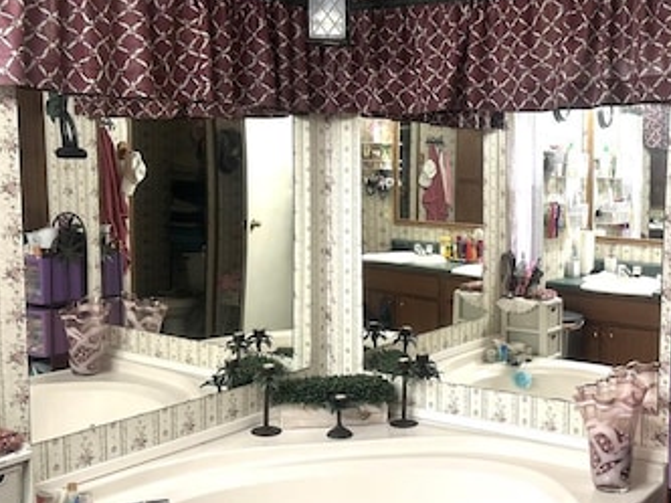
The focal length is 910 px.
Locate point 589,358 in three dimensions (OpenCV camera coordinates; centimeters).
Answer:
(91, 39, 319)

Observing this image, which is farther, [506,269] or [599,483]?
[506,269]

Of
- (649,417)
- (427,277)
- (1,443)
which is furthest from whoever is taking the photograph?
(427,277)

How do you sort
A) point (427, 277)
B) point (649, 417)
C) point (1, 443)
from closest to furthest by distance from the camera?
point (1, 443) → point (649, 417) → point (427, 277)

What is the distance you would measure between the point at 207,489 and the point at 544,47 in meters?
1.90

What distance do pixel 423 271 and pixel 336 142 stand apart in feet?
2.17

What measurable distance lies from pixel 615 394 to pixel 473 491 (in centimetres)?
61

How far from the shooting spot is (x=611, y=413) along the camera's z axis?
284 centimetres

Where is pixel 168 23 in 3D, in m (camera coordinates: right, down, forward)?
(-0.54, -0.75, 3.08)

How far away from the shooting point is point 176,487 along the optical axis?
3050 millimetres

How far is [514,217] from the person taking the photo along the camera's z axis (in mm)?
3359

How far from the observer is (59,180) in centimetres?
288

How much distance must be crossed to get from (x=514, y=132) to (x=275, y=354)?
1.32 meters

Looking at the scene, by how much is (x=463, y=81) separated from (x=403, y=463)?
1.42 metres

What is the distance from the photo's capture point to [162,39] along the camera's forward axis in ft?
10.1

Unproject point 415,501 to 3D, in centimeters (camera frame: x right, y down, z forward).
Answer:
(29, 89, 321)

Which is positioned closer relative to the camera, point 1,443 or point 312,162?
point 1,443

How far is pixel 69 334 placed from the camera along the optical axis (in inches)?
117

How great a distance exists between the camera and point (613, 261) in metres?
3.11

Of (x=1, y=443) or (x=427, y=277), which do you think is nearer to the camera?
(x=1, y=443)

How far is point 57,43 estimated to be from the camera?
274cm

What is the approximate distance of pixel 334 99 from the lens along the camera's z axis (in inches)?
144

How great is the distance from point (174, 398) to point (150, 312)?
345mm
